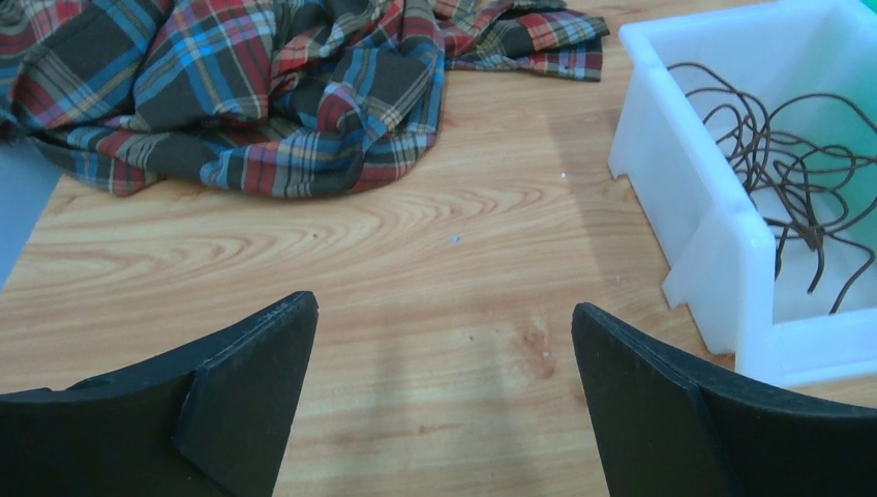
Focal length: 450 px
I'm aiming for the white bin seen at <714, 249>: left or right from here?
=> right
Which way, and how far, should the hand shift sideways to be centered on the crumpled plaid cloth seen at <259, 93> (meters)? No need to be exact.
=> left: 0.12
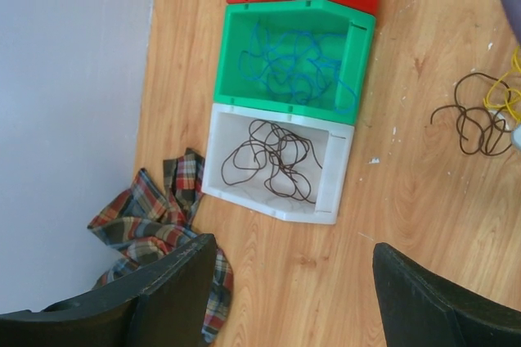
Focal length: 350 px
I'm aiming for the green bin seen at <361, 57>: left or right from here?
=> right
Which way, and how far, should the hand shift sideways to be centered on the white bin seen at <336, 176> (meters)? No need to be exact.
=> right: 0.05
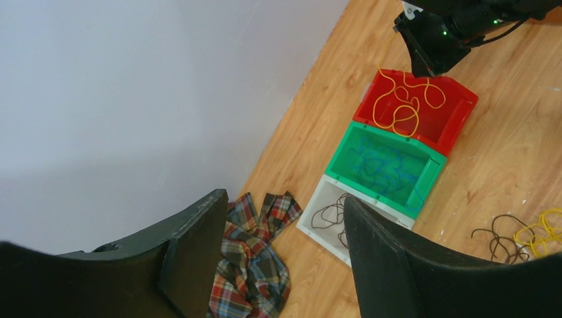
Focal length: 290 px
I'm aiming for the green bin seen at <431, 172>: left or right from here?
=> right
